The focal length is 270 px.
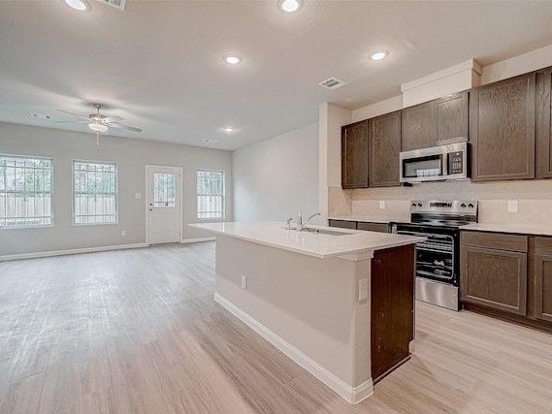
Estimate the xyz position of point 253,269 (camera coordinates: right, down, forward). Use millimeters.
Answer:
(-206, 582, 2560)

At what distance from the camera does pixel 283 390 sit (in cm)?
169

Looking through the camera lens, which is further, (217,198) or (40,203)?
(217,198)

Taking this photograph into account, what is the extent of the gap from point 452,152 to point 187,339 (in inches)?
131

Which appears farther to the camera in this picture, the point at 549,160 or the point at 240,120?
the point at 240,120

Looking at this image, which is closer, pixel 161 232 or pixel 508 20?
pixel 508 20

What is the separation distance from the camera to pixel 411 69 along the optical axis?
3131mm

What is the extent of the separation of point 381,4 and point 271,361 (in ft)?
9.33

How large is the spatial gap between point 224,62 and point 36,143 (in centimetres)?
522

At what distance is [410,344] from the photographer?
7.09 ft

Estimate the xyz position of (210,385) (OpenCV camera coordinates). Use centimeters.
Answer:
(-42, 115, 176)

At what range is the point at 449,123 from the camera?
3.12 metres

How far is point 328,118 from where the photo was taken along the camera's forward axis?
431cm

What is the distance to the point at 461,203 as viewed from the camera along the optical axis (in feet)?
10.6

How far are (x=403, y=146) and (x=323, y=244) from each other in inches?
102

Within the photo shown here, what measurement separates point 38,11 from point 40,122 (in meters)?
4.27

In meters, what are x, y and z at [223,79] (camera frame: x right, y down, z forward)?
(-0.66, -1.61, 3.48)

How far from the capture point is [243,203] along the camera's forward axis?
7927 millimetres

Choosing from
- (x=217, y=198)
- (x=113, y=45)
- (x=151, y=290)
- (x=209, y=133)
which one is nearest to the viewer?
(x=113, y=45)

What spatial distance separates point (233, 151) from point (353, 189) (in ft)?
15.9

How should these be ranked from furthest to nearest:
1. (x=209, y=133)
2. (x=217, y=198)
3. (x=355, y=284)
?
(x=217, y=198) → (x=209, y=133) → (x=355, y=284)

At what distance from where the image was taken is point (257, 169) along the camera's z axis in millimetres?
7252

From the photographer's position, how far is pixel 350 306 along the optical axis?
1.61 m
